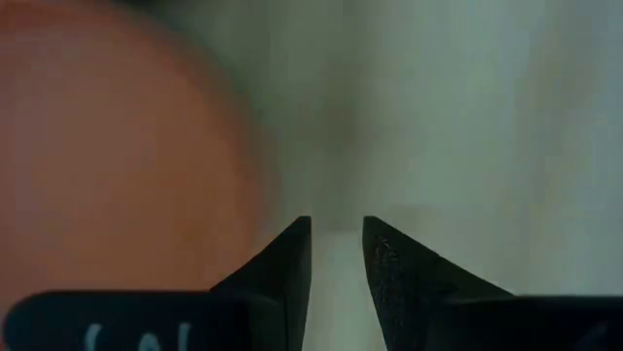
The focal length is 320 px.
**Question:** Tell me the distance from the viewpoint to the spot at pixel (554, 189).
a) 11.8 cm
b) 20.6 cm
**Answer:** b) 20.6 cm

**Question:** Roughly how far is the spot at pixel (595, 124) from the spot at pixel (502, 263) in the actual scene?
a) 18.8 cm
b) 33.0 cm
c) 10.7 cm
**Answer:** c) 10.7 cm

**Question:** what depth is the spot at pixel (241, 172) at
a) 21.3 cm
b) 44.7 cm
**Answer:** a) 21.3 cm

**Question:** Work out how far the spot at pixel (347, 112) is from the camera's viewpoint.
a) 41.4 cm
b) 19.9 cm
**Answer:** b) 19.9 cm

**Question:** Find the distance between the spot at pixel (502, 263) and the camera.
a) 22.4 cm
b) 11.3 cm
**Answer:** a) 22.4 cm

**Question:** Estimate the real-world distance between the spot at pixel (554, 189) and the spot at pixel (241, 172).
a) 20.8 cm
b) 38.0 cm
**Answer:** a) 20.8 cm

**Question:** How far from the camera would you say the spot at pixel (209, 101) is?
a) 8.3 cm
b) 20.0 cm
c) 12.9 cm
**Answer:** b) 20.0 cm

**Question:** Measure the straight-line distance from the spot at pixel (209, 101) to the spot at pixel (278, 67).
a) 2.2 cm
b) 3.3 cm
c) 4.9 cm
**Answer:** c) 4.9 cm

